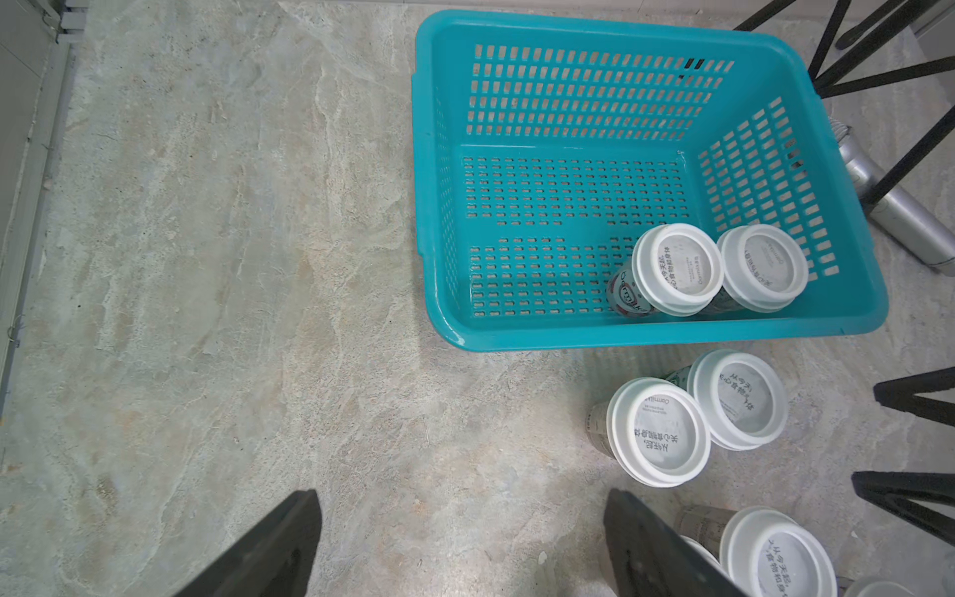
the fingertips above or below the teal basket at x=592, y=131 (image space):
below
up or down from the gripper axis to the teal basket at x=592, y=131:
up
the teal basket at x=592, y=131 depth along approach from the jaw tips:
33.8 cm
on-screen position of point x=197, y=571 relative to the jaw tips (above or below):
below
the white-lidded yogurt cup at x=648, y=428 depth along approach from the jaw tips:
11.7 cm
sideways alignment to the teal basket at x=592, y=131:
13.6 cm to the right
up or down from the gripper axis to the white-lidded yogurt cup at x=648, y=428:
down
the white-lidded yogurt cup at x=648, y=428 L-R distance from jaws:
13.2 cm to the right
